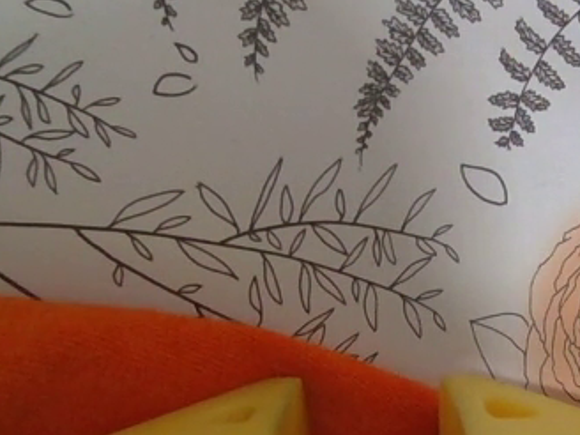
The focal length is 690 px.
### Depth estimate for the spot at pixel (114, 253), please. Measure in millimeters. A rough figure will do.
89 mm

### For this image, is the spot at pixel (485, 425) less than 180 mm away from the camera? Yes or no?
yes

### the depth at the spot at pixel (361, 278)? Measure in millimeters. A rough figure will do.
97 mm

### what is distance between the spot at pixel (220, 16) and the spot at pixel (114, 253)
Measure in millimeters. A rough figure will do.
33 mm

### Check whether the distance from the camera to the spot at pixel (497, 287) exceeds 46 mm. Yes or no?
yes

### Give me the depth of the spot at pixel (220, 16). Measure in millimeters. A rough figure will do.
87 mm

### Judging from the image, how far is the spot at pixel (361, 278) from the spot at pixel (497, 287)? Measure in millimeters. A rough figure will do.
22 mm

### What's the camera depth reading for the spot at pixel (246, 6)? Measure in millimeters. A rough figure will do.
87 mm

